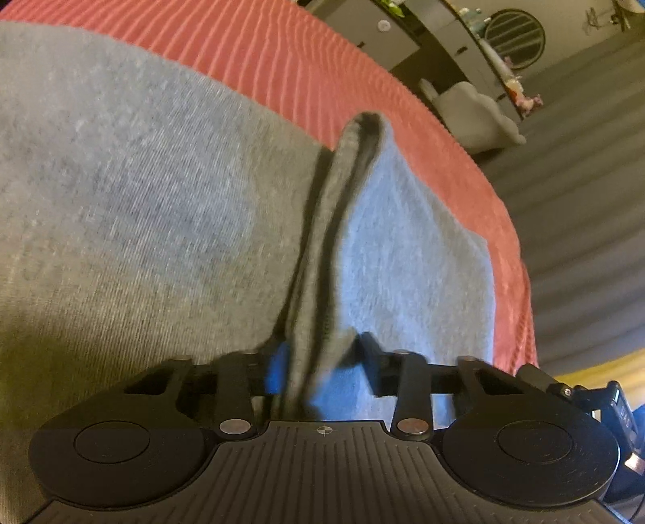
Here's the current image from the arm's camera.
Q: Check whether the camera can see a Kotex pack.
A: No.
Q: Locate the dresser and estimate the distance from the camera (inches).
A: (464, 44), 40 inches
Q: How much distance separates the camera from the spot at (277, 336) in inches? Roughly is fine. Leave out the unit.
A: 5
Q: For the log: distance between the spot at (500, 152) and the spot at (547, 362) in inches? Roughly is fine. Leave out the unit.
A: 46
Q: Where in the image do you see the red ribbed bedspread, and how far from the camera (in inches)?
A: (306, 69), 10 inches
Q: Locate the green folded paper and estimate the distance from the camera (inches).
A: No green folded paper in this image.
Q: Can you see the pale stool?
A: Yes.
